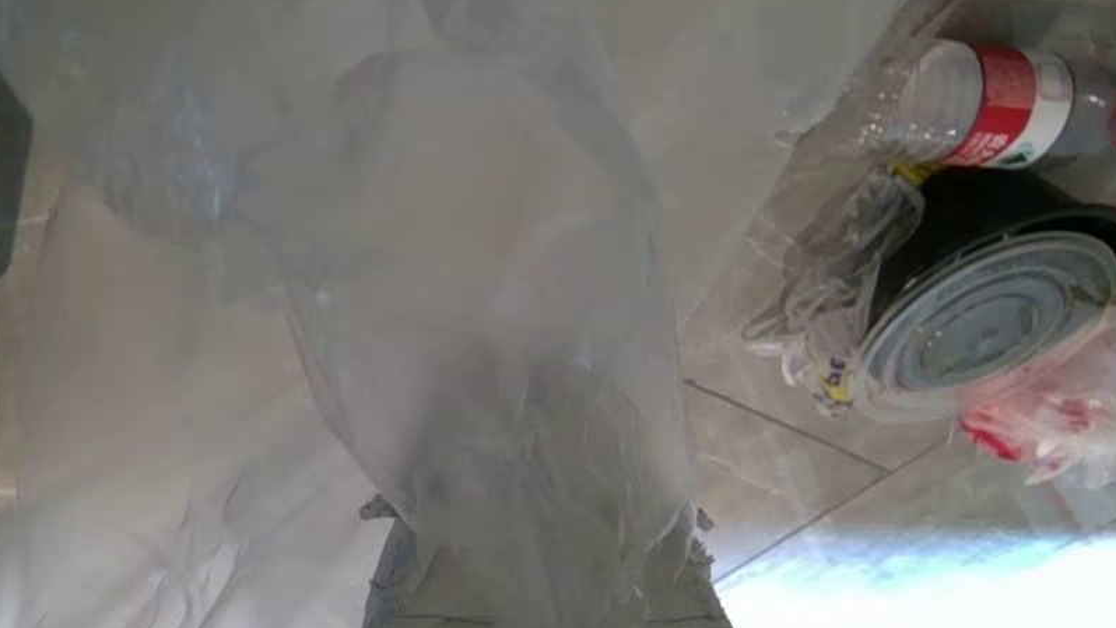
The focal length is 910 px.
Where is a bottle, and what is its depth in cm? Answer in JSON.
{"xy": [1002, 108], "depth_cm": 50.8}
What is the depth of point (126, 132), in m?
0.450
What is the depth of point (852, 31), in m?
0.453
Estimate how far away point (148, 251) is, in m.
0.511
